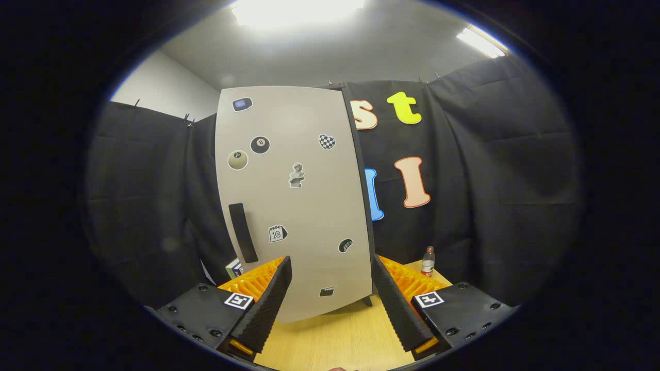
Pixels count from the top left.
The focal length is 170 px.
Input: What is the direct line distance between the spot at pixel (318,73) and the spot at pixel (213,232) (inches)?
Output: The estimated distance from the spot at pixel (213,232) to the spot at pixel (318,73) is 51.3in.
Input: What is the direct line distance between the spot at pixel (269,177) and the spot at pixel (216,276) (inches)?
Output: The estimated distance from the spot at pixel (216,276) to the spot at pixel (269,177) is 40.5in.
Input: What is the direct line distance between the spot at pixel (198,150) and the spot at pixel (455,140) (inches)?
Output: The estimated distance from the spot at pixel (455,140) to the spot at pixel (198,150) is 59.1in.
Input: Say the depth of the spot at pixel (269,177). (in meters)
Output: Measured from the camera, the spot at pixel (269,177) is 0.275m away.
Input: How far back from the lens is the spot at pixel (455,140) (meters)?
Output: The camera sees the spot at pixel (455,140) at a depth of 0.732m.
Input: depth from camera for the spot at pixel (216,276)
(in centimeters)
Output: Looking through the camera, the spot at pixel (216,276) is about 74.8cm away.
